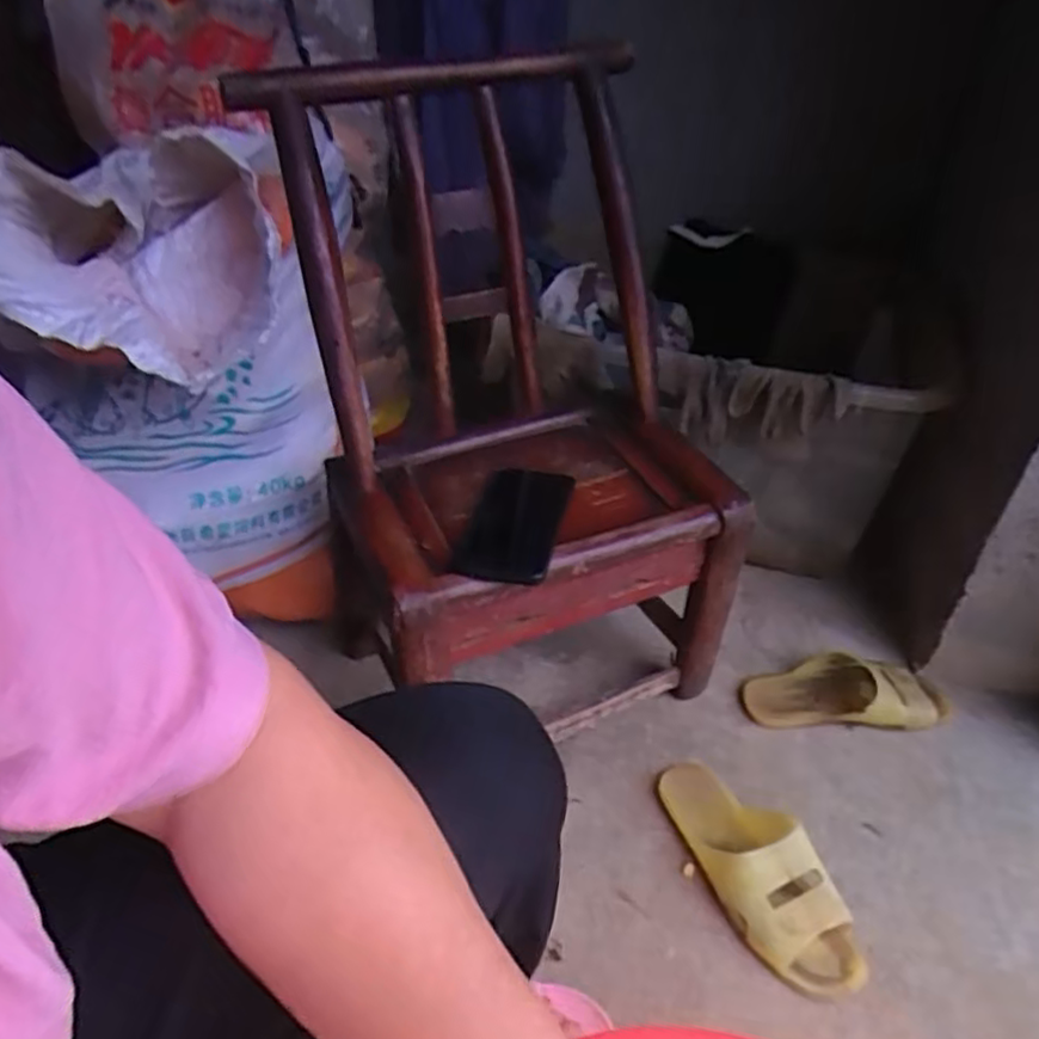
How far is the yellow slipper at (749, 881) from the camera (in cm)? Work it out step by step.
Edges: (691, 762), (833, 998)
Actual size across the view: about 26.4 cm
Size in pixels = sqrt((833 - 691)^2 + (998 - 762)^2) = 275 px
Focal length: about 780 px
Distance from the camera = focal length * actual size / size in pixels = 780 * 26.4 / 275 = 74.9 cm
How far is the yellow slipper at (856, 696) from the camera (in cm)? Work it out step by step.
Edges: (738, 696), (945, 699)
Actual size across the view: about 24.5 cm
Size in pixels = sqrt((945 - 738)^2 + (699 - 696)^2) = 207 px
Distance from the camera = focal length * actual size / size in pixels = 780 * 24.5 / 207 = 92.3 cm
